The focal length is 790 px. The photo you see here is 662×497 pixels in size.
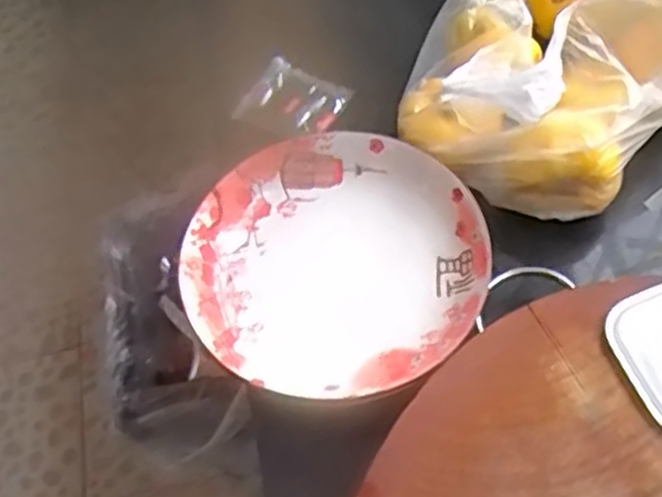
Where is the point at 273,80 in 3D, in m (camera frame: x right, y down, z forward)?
(-0.046, -0.138, 0.660)

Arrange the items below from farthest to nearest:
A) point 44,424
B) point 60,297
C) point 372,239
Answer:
point 60,297 > point 44,424 > point 372,239

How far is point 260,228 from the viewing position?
573 mm

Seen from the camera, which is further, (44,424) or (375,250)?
(44,424)

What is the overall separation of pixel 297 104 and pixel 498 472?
35.8cm

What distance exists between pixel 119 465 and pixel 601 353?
1193 mm

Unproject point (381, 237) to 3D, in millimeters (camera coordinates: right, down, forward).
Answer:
(36, -8, 560)

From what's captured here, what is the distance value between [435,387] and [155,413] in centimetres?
29.1

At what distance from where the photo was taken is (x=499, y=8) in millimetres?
584

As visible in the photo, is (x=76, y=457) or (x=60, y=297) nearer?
(x=76, y=457)

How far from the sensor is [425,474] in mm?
429

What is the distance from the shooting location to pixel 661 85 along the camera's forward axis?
549 millimetres

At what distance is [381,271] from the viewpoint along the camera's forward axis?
547 mm

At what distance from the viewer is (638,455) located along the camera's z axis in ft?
1.39

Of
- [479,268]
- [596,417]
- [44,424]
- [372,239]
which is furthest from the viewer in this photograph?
[44,424]

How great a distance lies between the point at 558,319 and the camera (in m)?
0.47

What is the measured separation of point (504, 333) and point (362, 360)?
9.6 cm

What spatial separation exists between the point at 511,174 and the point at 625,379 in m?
0.16

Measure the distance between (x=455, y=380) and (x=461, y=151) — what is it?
6.84 inches

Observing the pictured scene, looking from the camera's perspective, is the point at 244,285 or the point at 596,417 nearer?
the point at 596,417

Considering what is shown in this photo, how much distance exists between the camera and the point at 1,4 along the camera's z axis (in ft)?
6.58

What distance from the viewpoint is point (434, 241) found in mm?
546

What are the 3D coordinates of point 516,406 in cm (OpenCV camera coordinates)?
(10.8, 9.1, 44.6)
